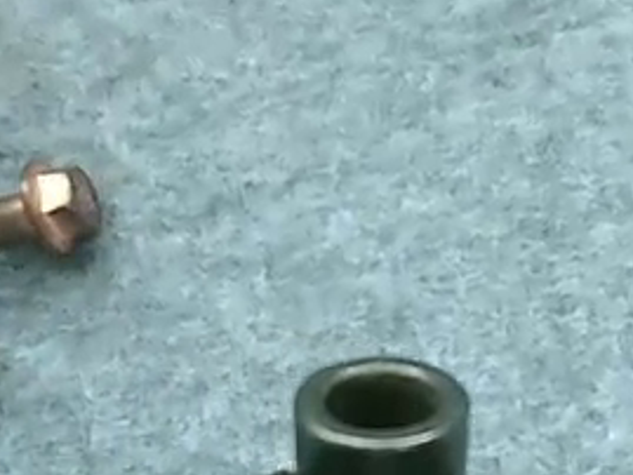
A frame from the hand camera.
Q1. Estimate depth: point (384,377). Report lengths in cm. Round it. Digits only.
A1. 12

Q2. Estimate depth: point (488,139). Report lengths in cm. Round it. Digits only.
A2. 23

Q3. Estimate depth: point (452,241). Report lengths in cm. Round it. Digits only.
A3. 22

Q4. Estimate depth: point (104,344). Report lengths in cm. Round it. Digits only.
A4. 23

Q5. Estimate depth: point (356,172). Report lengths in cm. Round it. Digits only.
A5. 23

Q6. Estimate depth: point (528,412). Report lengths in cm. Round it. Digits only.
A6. 21

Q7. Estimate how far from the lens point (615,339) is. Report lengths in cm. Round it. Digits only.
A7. 21

